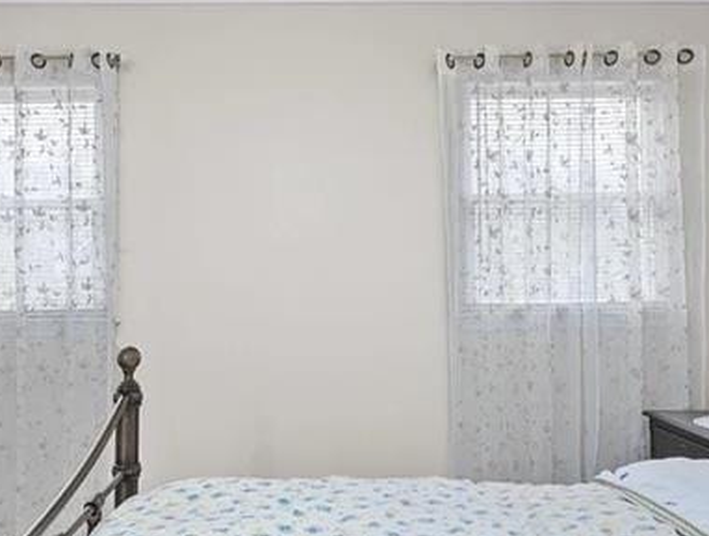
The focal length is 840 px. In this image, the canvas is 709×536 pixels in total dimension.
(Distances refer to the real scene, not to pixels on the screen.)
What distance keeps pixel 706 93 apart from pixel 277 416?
7.47ft

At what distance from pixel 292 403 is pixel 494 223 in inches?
44.4

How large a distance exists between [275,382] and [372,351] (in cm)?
43

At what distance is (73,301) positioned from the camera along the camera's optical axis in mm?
3381

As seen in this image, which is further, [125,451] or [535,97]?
[535,97]

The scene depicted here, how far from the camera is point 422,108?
361cm

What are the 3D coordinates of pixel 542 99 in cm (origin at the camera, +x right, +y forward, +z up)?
(77, 355, 69)

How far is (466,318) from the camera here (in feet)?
11.6

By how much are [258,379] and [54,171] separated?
121cm

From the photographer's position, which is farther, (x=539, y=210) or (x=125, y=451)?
(x=539, y=210)

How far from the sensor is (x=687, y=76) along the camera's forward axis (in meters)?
3.70

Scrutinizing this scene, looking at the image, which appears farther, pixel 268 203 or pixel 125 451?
pixel 268 203

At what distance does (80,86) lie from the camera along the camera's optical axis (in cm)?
345

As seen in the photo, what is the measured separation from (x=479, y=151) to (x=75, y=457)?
6.90 ft

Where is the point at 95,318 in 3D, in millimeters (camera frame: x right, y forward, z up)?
(-1073, 3402, -207)

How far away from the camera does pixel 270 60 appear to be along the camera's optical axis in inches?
142

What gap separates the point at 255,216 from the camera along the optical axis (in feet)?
11.6

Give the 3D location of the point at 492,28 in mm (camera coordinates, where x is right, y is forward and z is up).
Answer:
(581, 3671, 1012)

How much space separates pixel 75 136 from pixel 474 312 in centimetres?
181

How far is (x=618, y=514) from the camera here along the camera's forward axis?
1972 mm

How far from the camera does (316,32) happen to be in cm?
361
